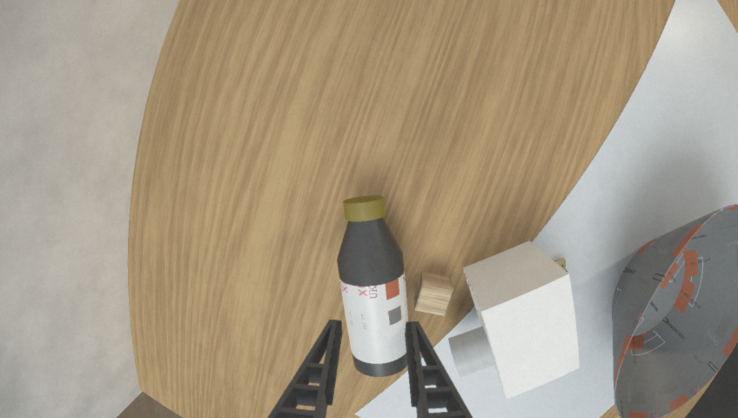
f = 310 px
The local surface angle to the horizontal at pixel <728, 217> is 61°.
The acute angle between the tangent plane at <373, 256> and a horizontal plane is 28°.
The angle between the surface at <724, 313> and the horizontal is 61°.
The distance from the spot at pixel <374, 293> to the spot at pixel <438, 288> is 5 cm.
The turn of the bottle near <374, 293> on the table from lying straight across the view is 84°.
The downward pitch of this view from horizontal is 77°.
